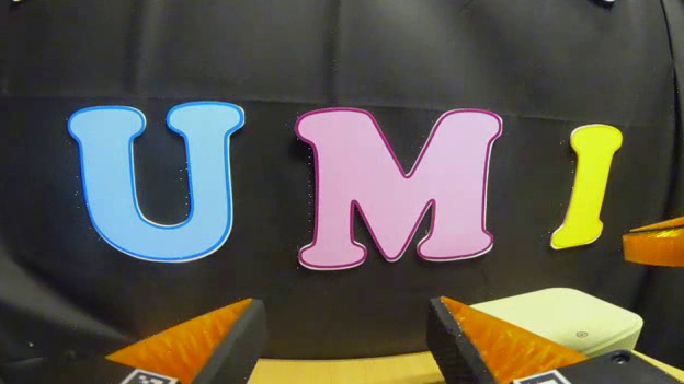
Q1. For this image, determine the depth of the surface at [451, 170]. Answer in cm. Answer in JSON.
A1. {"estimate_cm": 56.7}

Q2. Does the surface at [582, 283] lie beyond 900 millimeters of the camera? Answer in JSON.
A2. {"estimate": false}

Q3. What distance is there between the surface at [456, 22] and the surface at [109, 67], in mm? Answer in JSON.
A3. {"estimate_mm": 635}

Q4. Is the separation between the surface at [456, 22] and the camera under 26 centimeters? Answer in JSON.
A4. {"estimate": false}

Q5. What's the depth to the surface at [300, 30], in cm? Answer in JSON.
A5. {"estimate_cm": 51.1}

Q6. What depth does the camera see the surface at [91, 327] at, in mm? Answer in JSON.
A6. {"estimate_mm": 611}

